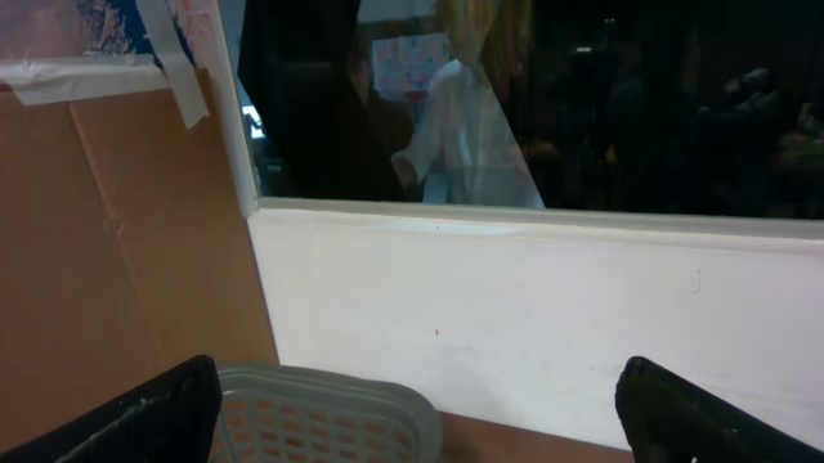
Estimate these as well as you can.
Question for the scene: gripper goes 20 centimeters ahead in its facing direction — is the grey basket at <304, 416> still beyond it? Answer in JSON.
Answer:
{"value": true}
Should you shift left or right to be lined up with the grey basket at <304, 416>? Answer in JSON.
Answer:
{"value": "left"}
